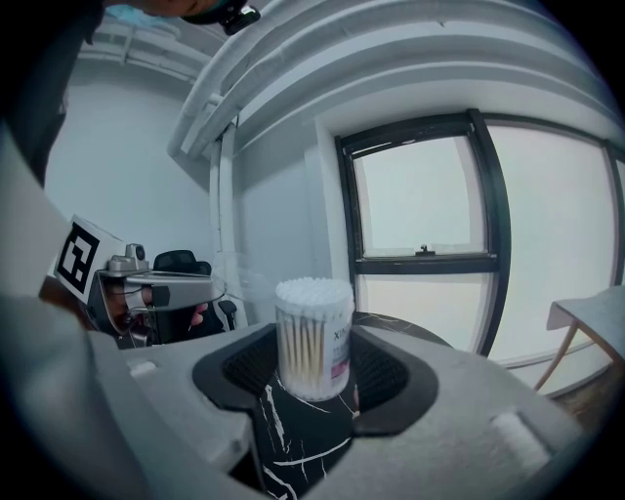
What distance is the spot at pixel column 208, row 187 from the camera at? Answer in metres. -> 1.130
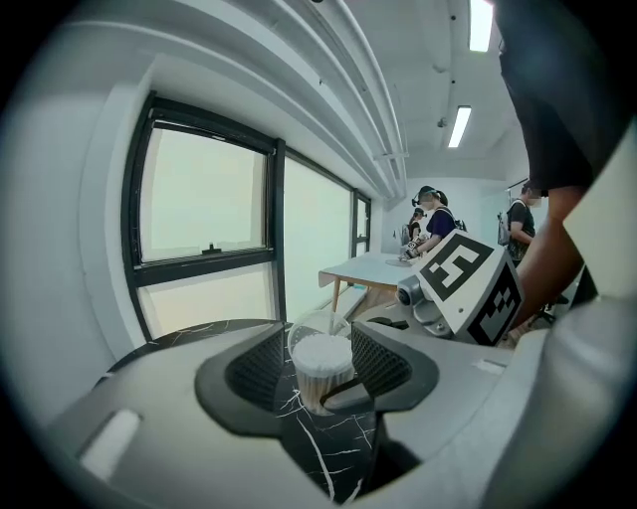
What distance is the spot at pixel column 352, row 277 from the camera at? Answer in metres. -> 1.112
